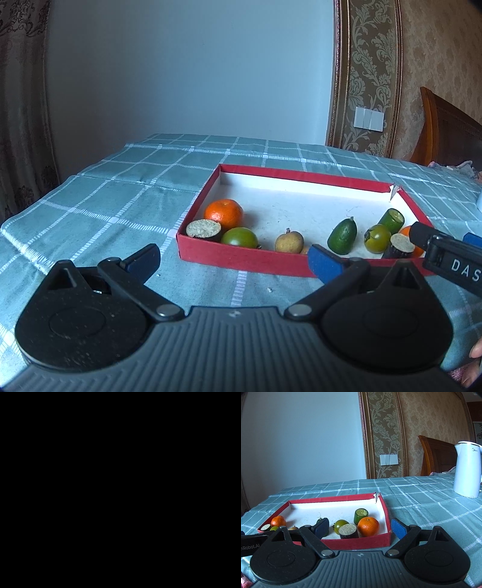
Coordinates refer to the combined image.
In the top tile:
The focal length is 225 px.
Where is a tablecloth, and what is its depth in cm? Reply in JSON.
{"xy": [120, 196], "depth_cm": 32.2}
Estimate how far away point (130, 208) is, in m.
0.296
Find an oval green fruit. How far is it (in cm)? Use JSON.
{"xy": [342, 241], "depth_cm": 21.8}
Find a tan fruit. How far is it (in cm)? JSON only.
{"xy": [289, 242], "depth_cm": 20.6}
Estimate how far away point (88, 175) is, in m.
0.388
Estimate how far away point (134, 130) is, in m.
0.836
